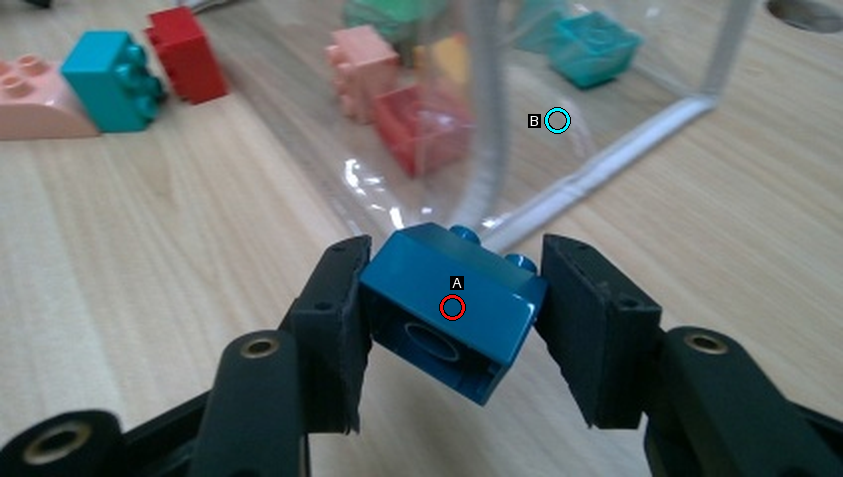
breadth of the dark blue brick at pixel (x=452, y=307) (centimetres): 3
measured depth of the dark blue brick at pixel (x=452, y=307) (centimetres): 8
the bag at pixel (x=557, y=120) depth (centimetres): 21
